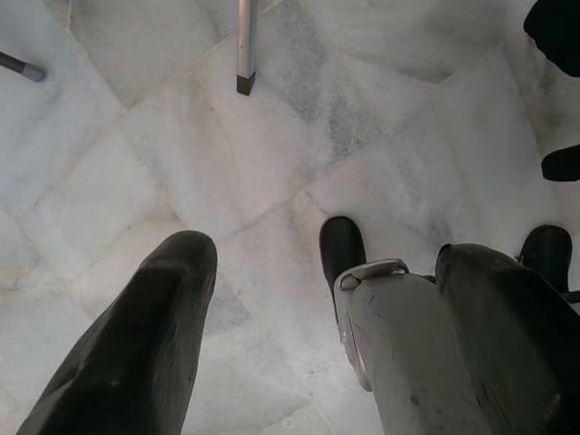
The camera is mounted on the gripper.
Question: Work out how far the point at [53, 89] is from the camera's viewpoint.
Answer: Around 66.4 centimeters.

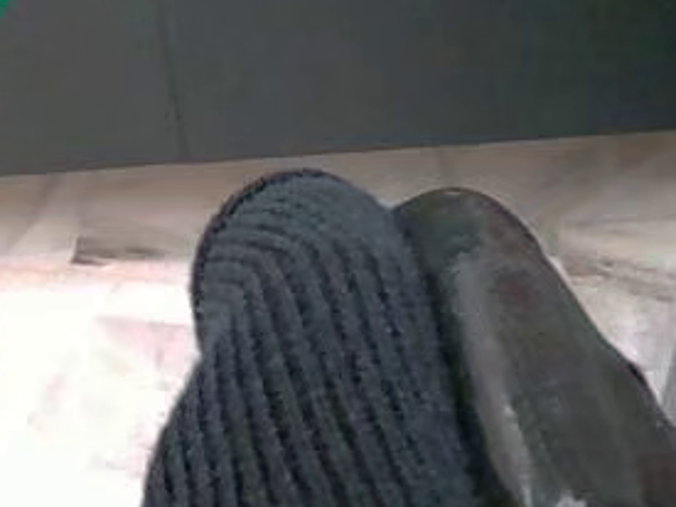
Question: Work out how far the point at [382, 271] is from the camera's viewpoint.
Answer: Around 7.0 centimeters.

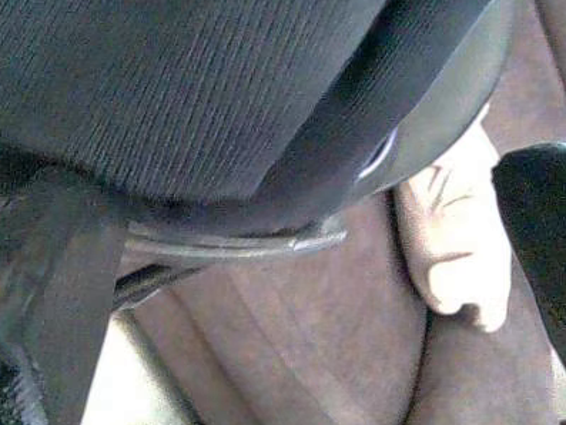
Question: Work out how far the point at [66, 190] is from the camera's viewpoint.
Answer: Around 7.6 centimeters.

